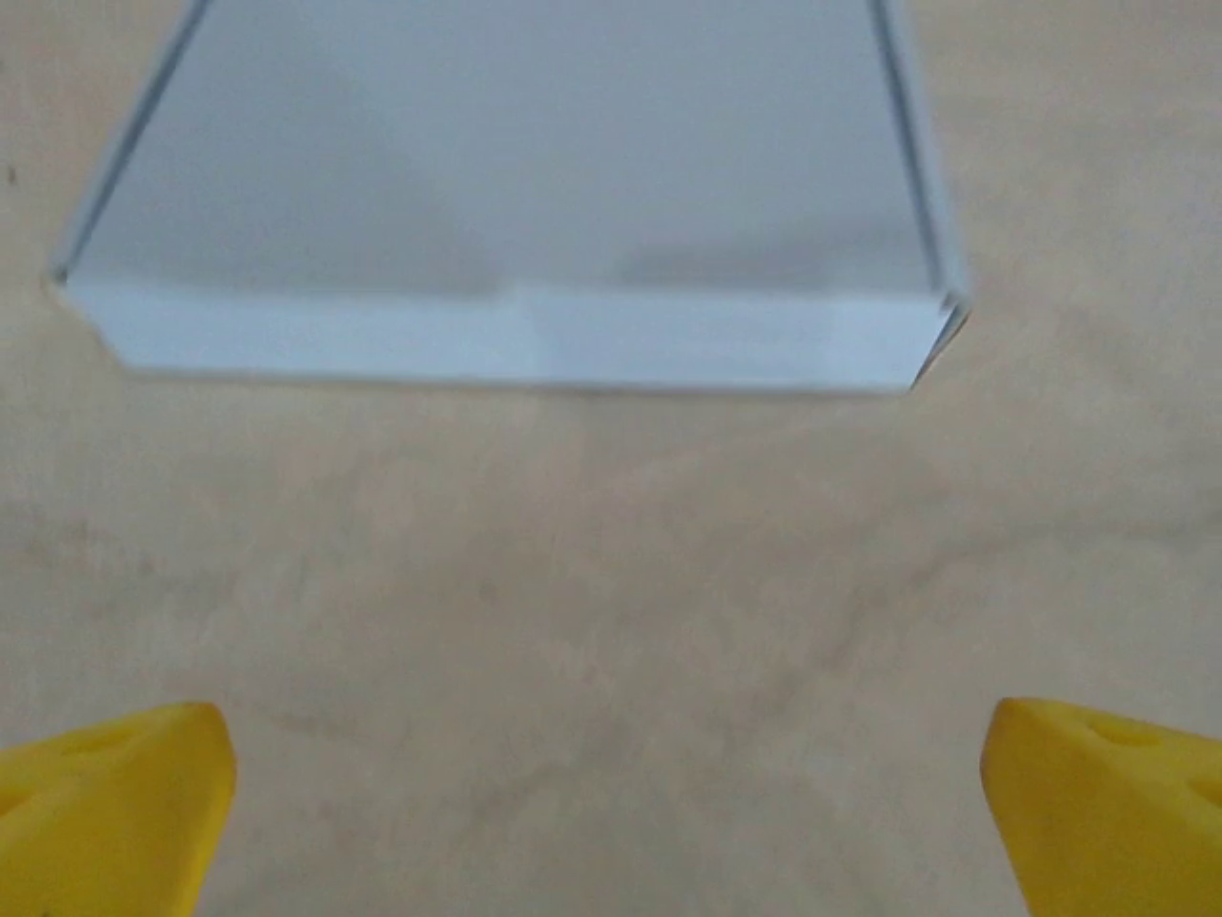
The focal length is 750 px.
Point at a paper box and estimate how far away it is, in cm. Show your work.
Position in the image: (518, 191)
Edges: (88, 196), (946, 196)
Apparent span = 946 - 88 = 858 px
Actual span ≈ 20.2 cm
Distance = focal length * actual span / apparent span = 750 * 20.2 / 858 = 17.7 cm
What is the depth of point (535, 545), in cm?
16.7
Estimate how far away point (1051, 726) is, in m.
0.081
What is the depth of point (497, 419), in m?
0.182
